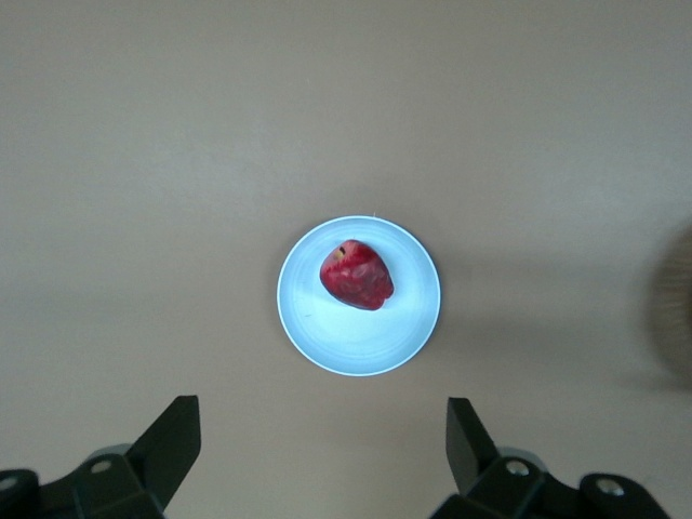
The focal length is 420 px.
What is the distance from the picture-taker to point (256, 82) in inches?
20.25

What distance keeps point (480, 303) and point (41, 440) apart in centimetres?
63.7

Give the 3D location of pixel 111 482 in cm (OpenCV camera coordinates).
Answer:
(-5.6, 5.2, 9.8)

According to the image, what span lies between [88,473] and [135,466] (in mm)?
13

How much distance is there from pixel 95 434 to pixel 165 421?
576 millimetres

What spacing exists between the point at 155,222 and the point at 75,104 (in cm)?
17.8

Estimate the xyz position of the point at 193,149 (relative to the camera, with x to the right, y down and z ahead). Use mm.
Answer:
(-198, -145, 528)

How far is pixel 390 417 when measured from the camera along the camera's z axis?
0.559m

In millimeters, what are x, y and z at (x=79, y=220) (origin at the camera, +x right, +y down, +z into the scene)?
(-354, -58, 546)

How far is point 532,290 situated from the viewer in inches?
20.85

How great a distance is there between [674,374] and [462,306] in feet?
0.942

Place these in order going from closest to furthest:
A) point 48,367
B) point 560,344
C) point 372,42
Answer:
point 372,42
point 560,344
point 48,367

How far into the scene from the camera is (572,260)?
523mm

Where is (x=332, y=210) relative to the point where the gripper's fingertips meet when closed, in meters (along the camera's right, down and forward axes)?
(-0.011, -0.130, 0.365)

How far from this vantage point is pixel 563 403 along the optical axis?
1.790ft

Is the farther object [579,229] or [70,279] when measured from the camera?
[70,279]

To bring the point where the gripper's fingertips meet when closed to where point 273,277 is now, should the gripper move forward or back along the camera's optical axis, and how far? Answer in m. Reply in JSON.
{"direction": "forward", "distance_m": 0.379}

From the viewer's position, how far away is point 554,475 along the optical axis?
0.558 metres

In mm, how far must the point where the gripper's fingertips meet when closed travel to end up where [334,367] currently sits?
379

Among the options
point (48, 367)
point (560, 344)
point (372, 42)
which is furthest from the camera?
point (48, 367)

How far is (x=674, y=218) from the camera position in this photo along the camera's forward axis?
20.11 inches

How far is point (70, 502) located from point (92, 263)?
53.4cm

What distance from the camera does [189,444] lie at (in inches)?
5.62

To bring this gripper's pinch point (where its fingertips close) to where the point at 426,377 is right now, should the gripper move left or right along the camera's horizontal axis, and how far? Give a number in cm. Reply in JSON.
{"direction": "right", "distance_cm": 11.2}

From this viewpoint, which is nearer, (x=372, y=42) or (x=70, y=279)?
(x=372, y=42)

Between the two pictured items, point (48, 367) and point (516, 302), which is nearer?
point (516, 302)

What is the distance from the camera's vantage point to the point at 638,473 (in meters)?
0.552
